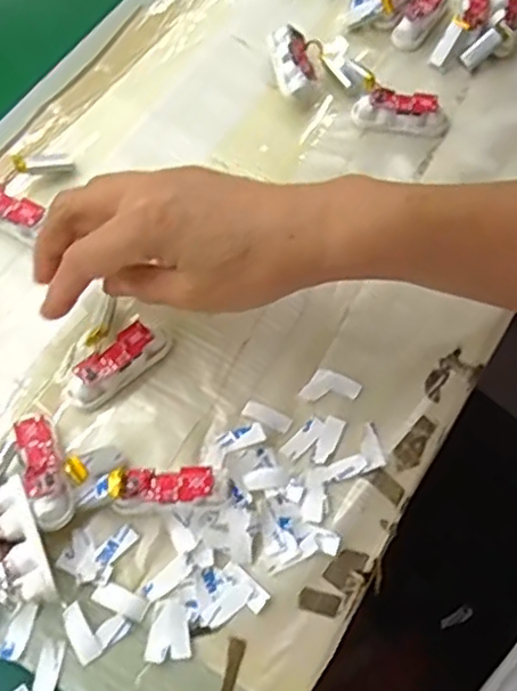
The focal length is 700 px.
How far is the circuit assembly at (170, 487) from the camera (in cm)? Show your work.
Edges: (107, 490), (219, 486)
Actual span ≈ 5.6 cm
Apparent span = √((219 − 107)² + (490 − 486)²) = 112 px
Depth = focal length × actual span ÷ apparent span = 700 × 5.6 ÷ 112 = 35.0 cm
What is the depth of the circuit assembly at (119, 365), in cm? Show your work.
Edges: (71, 404), (162, 333)
Actual span ≈ 6.2 cm
Apparent span = √((162 − 71)² + (404 − 333)²) = 115 px
Depth = focal length × actual span ÷ apparent span = 700 × 6.2 ÷ 115 = 37.7 cm
